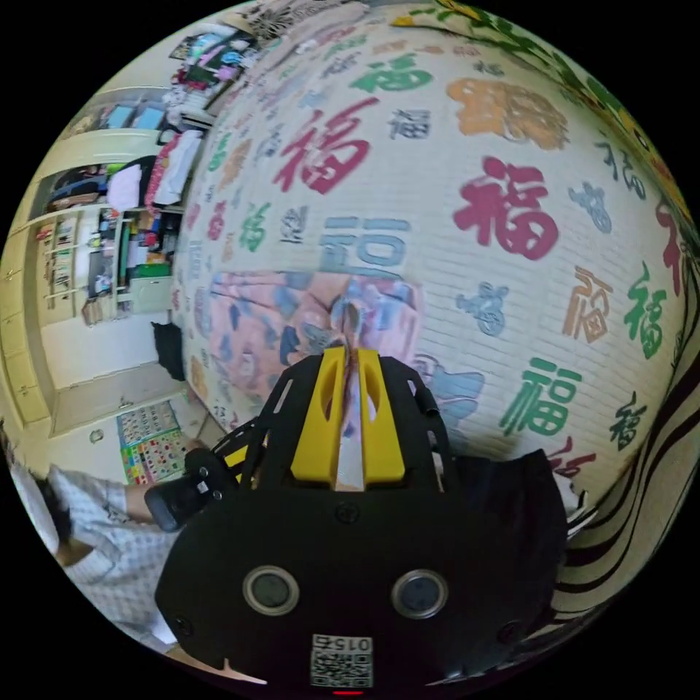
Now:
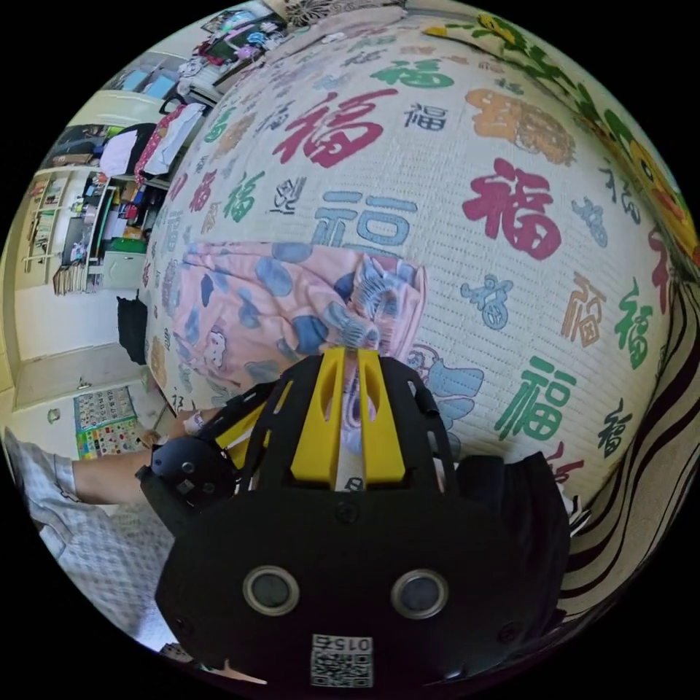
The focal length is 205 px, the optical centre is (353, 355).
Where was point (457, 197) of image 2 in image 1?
[447, 207]
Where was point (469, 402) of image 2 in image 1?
[471, 402]
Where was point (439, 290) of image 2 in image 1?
[436, 304]
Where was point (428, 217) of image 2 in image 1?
[421, 233]
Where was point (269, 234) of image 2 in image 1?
[283, 263]
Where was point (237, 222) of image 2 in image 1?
[253, 252]
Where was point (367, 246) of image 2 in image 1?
[369, 269]
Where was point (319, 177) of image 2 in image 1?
[318, 204]
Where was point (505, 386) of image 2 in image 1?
[506, 386]
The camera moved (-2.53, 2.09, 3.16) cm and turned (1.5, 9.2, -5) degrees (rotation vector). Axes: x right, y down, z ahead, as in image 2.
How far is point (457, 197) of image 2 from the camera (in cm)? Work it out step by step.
Same point in image 1: (447, 207)
Lens distortion: too large to triangulate
Depth ≈ 16.0 cm
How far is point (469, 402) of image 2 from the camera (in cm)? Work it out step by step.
Same point in image 1: (471, 402)
Lens distortion: too large to triangulate
Depth ≈ 18.9 cm
